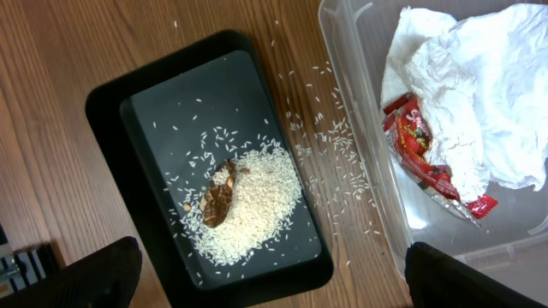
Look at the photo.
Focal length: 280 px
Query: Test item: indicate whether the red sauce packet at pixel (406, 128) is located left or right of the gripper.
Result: right
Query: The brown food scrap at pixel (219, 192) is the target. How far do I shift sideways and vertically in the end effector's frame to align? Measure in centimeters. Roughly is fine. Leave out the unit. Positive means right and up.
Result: [-6, -9]
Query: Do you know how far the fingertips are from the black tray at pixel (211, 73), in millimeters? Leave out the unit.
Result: 244
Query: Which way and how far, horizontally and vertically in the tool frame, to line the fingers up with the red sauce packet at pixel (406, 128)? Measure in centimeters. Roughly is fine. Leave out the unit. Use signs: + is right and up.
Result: [12, -2]
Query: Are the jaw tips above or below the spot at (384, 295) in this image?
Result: above
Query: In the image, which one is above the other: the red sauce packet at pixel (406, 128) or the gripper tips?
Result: the red sauce packet at pixel (406, 128)
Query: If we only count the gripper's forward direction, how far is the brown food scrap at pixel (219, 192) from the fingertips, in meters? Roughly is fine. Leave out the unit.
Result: 0.18
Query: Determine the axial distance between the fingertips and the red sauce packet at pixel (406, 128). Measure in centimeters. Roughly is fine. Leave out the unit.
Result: 18
